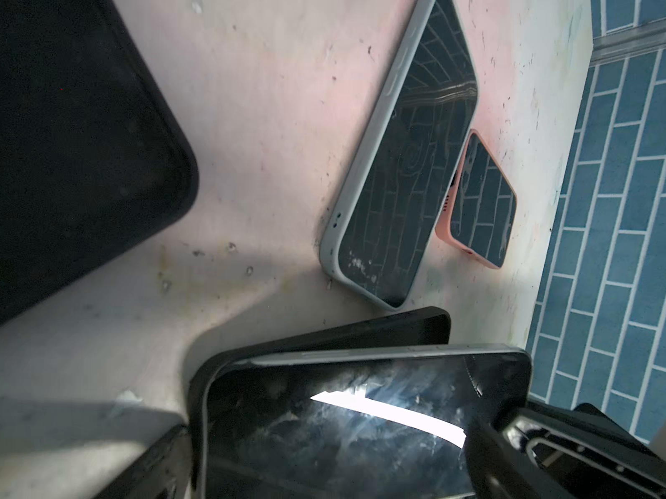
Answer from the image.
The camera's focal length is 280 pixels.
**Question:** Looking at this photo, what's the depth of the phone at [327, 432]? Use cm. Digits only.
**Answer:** 9.5

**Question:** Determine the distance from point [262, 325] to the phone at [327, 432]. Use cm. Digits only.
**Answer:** 4.3

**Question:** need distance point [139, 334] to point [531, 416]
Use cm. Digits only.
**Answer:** 16.4

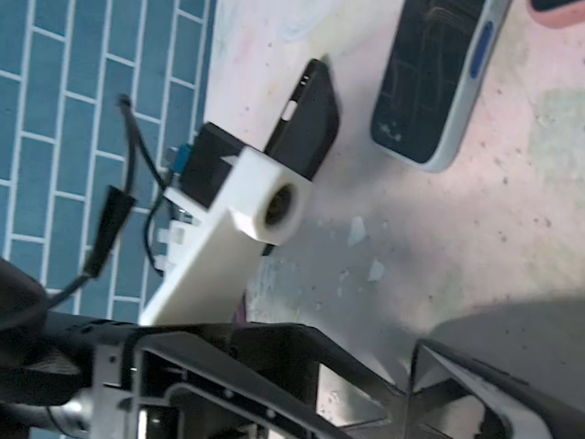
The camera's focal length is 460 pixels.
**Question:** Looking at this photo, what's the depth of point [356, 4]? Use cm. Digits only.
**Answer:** 34.0

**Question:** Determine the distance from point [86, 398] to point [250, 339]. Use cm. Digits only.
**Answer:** 6.6

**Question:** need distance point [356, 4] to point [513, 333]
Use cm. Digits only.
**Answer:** 25.0

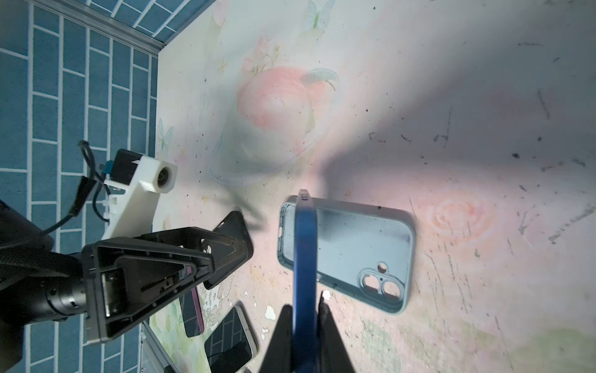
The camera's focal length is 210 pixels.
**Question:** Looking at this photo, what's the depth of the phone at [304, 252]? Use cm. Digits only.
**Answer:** 6.7

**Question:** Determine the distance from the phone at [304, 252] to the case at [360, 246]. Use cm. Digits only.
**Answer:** 14.8

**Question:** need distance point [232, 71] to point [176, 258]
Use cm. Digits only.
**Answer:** 29.4

